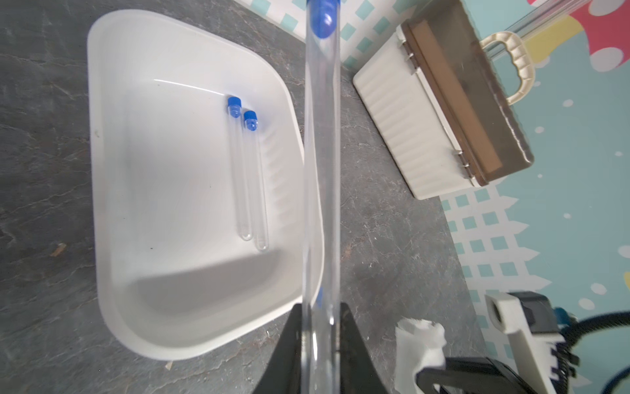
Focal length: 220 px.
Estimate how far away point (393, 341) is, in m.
0.336
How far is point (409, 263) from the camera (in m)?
0.430
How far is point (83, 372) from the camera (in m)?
0.144
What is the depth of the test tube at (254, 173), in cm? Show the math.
Actual span ≈ 16.0 cm
Opposite edges: (250, 110), (260, 250)
Span in pixels = √((260 - 250)² + (250 - 110)²) = 140 px
Depth = focal length × actual span / span in pixels = 220 × 16.0 / 140 = 25.1 cm
